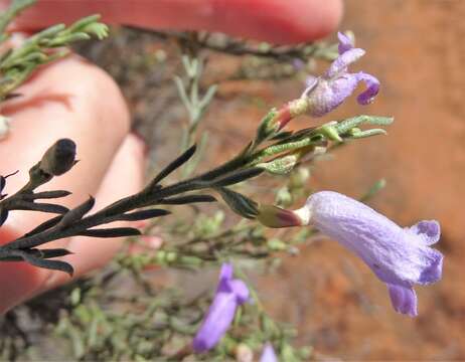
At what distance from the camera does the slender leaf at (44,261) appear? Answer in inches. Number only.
6.3
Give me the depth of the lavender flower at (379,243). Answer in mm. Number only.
161
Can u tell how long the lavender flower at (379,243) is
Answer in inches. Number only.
0.9
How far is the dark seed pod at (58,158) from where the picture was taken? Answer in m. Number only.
0.151
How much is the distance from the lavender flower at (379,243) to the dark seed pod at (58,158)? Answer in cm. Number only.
5.0
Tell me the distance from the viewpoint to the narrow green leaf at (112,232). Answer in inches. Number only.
6.3
